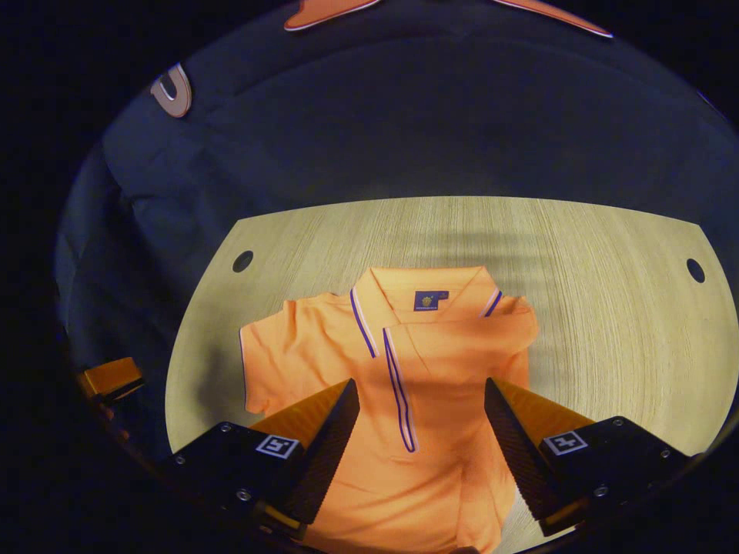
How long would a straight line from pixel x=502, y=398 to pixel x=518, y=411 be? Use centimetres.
1.7 centimetres.
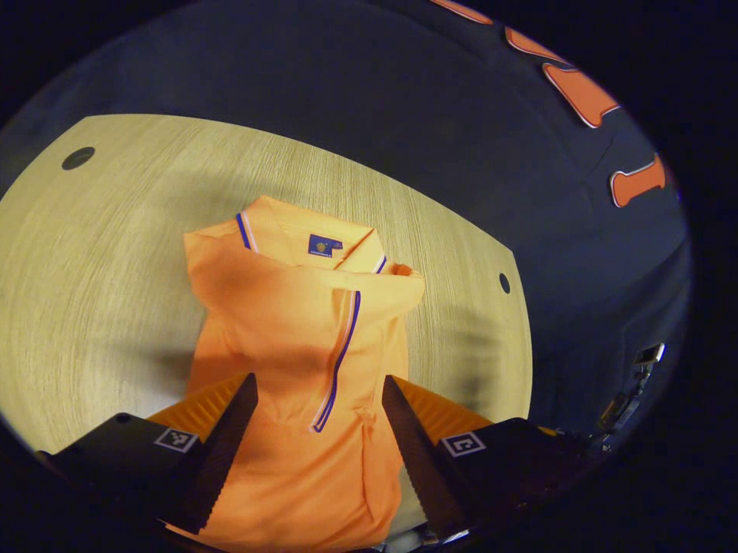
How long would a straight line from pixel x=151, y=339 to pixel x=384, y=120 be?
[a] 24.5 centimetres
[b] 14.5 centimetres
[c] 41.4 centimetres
[c] 41.4 centimetres
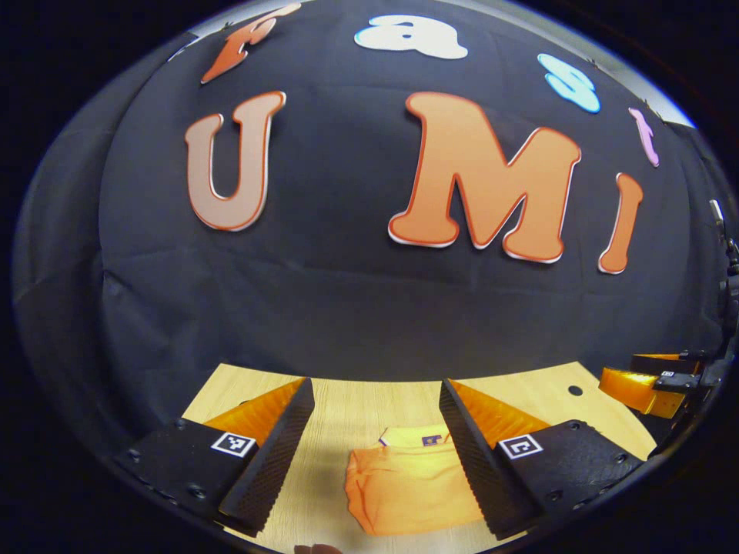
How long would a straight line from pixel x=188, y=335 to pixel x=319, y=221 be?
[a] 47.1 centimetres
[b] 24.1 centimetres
[a] 47.1 centimetres
